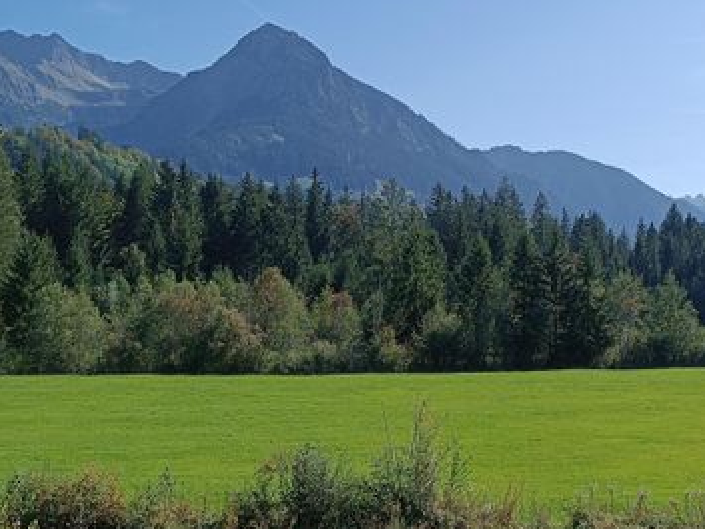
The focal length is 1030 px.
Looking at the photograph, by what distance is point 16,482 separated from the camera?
29.0 m

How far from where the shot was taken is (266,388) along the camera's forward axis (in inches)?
2537

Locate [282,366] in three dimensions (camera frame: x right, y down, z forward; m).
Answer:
(-5.05, 7.69, 78.73)

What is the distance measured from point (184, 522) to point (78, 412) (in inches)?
940

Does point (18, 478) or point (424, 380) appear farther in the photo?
point (424, 380)

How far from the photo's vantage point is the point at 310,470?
29.5 metres

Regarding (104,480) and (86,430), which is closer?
(104,480)

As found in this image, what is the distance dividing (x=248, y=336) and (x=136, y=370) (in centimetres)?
838

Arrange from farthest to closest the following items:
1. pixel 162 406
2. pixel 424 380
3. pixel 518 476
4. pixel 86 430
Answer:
1. pixel 424 380
2. pixel 162 406
3. pixel 86 430
4. pixel 518 476

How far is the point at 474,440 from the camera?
45.9m

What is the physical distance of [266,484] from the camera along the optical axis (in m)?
30.5

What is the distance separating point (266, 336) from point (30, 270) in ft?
58.6

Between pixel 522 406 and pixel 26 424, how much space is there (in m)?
26.6

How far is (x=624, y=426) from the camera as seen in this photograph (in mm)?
51204

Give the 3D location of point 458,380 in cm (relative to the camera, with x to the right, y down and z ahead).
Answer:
(768, 836, 7377)

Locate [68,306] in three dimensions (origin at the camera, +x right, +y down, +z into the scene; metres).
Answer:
(-19.42, 2.96, 74.75)

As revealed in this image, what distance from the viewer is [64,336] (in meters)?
73.4

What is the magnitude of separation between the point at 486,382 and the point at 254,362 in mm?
17598

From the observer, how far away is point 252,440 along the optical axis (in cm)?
4407

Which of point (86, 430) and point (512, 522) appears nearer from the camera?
point (512, 522)

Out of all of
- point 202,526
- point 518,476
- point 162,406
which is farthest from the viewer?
point 162,406

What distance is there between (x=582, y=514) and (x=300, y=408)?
26358mm

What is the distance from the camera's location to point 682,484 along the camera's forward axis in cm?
3717
